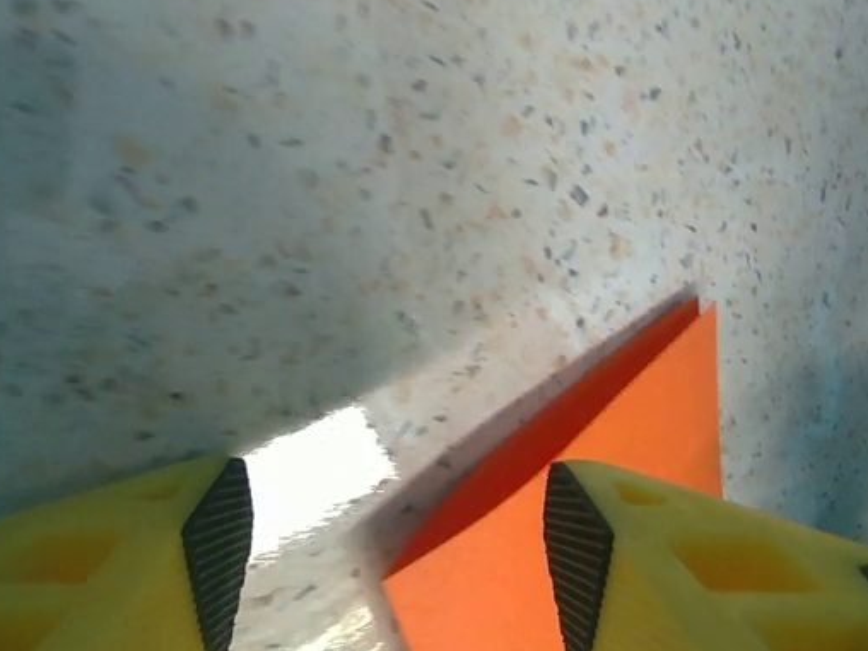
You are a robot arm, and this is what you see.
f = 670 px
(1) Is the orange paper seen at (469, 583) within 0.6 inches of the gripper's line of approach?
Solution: nope
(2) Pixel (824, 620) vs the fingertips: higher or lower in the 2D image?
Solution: lower
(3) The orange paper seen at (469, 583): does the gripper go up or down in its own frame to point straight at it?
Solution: down
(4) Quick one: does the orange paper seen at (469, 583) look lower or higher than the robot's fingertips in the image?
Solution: lower
